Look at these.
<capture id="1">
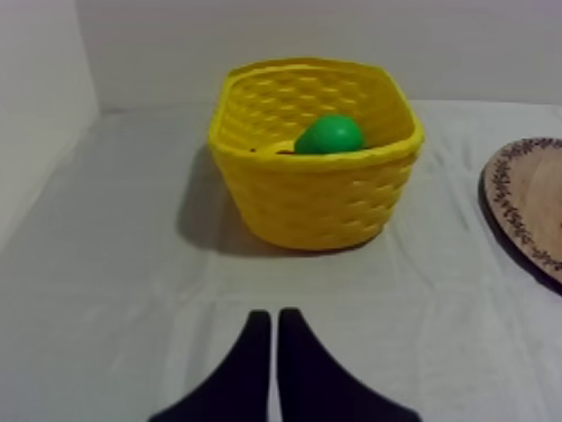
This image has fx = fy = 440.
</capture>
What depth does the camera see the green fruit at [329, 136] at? In camera coordinates, the green fruit at [329, 136] has a depth of 454 millimeters.
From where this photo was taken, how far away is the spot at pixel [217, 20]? The z-distance from the camera to the spot at pixel [217, 20] is 615 millimeters.
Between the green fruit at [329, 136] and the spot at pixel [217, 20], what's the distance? Between the green fruit at [329, 136] and the spot at pixel [217, 20], the distance is 305 millimeters.
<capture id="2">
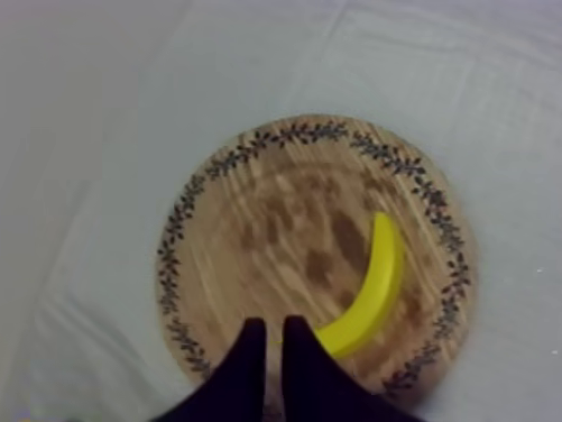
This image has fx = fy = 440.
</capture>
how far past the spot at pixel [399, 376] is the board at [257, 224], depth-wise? Relative to the camera, the board at [257, 224] is deeper than the spot at pixel [399, 376] by 82 millimeters.
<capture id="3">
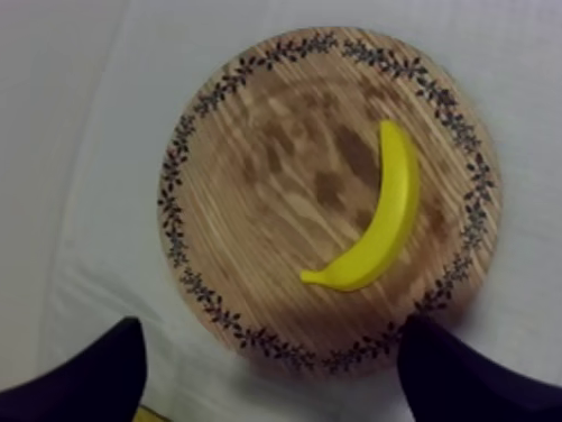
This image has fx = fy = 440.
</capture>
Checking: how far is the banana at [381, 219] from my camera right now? The banana at [381, 219] lies at roughly 364 millimeters from the camera.
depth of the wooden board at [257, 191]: The depth of the wooden board at [257, 191] is 428 millimeters.
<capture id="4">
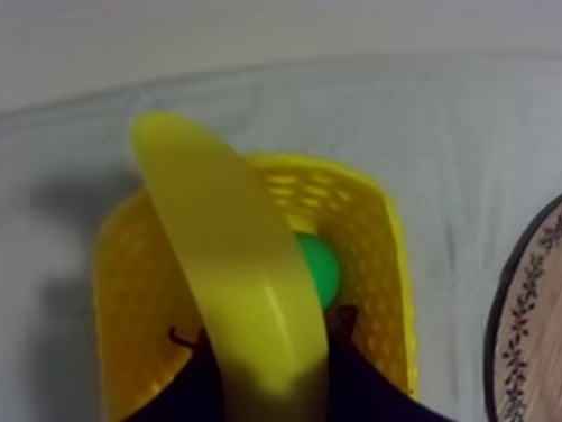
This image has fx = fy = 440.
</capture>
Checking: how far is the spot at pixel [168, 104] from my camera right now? The depth of the spot at pixel [168, 104] is 413 millimeters.
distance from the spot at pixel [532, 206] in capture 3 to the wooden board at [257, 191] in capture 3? As the crow flies, the spot at pixel [532, 206] in capture 3 to the wooden board at [257, 191] in capture 3 is 260 millimeters.
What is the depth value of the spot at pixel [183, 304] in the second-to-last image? The camera sees the spot at pixel [183, 304] in the second-to-last image at a depth of 479 millimeters.
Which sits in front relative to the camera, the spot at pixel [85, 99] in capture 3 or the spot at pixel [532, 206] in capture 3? Between the spot at pixel [85, 99] in capture 3 and the spot at pixel [532, 206] in capture 3, the one that comes first in depth is the spot at pixel [532, 206] in capture 3.
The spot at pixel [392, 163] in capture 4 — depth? The z-distance from the camera to the spot at pixel [392, 163] in capture 4 is 393 millimeters.
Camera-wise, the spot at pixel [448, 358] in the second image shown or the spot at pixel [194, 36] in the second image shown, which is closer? Comparing the spot at pixel [448, 358] in the second image shown and the spot at pixel [194, 36] in the second image shown, the smaller distance from the camera belongs to the spot at pixel [448, 358] in the second image shown.
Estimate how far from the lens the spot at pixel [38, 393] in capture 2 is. The camera is separated from the spot at pixel [38, 393] in capture 2 by 510 millimeters.
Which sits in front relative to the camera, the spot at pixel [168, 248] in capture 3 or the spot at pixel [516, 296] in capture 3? Of the spot at pixel [168, 248] in capture 3 and the spot at pixel [516, 296] in capture 3, the shallower in depth is the spot at pixel [516, 296] in capture 3.
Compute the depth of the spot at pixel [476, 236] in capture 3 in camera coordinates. From the look of it, the spot at pixel [476, 236] in capture 3 is 342 millimeters from the camera.
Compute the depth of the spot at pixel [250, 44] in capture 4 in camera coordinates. The distance from the camera to the spot at pixel [250, 44] in capture 4 comes out to 379 millimeters.
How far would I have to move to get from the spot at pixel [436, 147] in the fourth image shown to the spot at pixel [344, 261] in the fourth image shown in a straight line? The vector from the spot at pixel [436, 147] in the fourth image shown to the spot at pixel [344, 261] in the fourth image shown has a length of 154 millimeters.
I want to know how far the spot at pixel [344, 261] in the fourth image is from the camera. The z-distance from the camera to the spot at pixel [344, 261] in the fourth image is 335 millimeters.
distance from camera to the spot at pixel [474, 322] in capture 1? The camera depth at the spot at pixel [474, 322] in capture 1 is 314 millimeters.
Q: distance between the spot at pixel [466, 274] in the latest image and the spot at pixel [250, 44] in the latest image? The segment joining the spot at pixel [466, 274] in the latest image and the spot at pixel [250, 44] in the latest image has a length of 290 millimeters.
